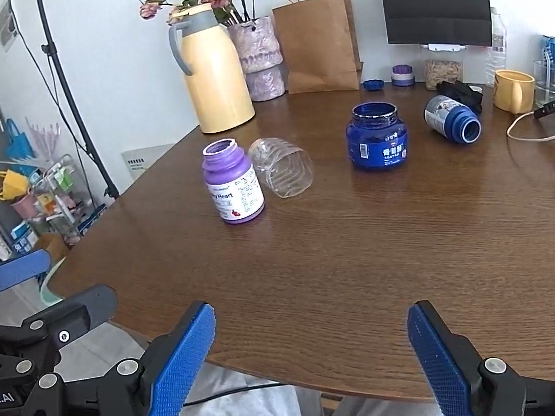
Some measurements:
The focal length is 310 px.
From the camera's view, would pushing the blue jar at pixel (376,130) on its right side make it slide toward the purple jar at pixel (228,171)?
A: no
B: yes
B
Which way does the purple jar at pixel (228,171) slide in the picture if it's pulled toward the smaller blue bottle at pixel (448,117), left or right?
A: left
B: right
B
